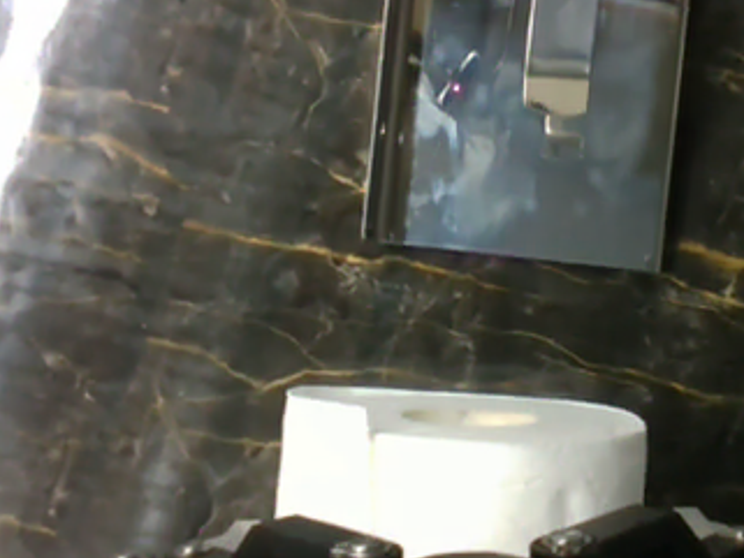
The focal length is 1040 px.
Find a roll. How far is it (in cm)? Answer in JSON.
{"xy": [455, 471], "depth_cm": 25.4}
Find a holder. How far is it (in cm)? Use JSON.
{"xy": [536, 42], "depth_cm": 28.2}
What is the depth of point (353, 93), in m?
0.36
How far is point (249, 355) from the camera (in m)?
0.35
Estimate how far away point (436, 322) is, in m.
0.35
